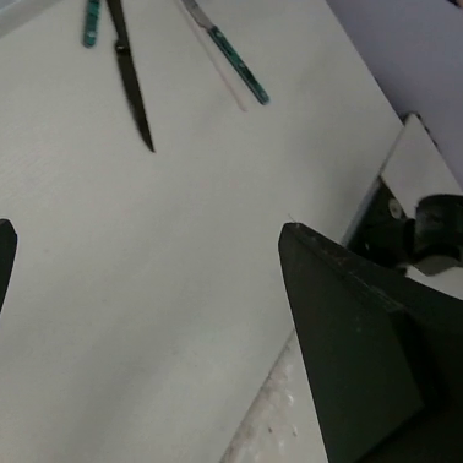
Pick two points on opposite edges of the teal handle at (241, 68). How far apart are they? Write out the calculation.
Actual size ~ 11.4 cm
Edges: (212, 29), (267, 103)
Size in pixels = sqrt((267 - 212)**2 + (103 - 29)**2) = 92 px
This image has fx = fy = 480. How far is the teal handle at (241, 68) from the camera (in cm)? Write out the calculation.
Depth = focal length * actual size / size in pixels = 480 * 11.4 / 92 = 59.5 cm
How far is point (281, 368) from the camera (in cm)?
51.6
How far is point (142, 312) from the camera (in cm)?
43.8
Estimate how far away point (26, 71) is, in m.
0.425
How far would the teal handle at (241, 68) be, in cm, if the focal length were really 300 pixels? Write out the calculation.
Depth = focal length * actual size / size in pixels = 300 * 11.4 / 92 = 37.2 cm
